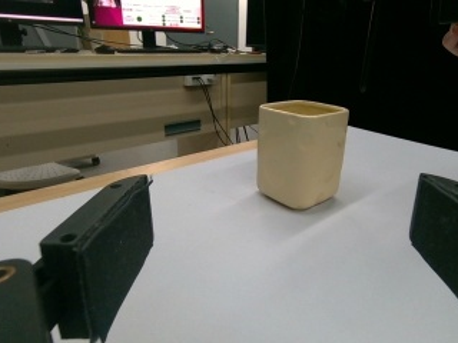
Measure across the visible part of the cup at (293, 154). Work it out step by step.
True size: about 9.6 cm
Edge pixels: (259, 153), (343, 157)
Size in the image = sqrt((343 - 259)^2 + (157 - 153)^2) = 84 px
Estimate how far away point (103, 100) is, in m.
1.34
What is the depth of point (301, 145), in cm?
31.6
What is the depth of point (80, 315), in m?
0.06
